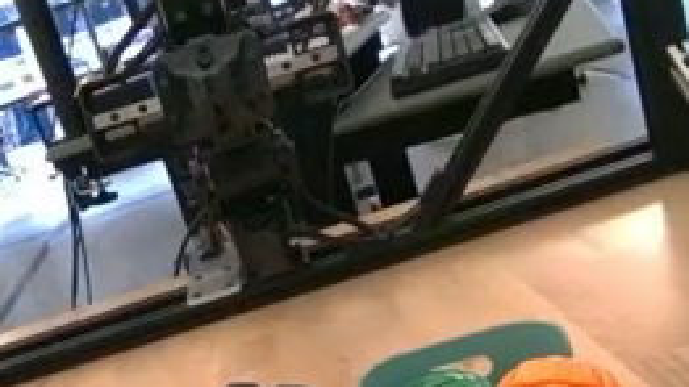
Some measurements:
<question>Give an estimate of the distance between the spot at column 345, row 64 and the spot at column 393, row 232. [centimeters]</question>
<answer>21.1</answer>
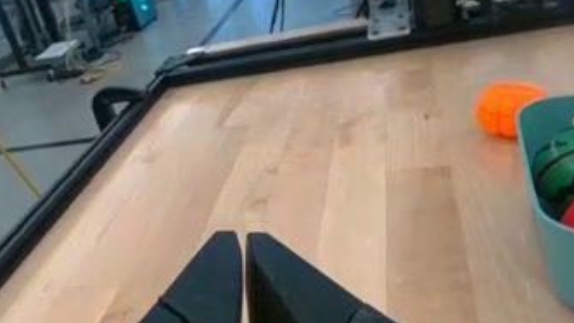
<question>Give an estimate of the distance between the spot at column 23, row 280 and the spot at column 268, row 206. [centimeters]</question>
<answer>20.9</answer>
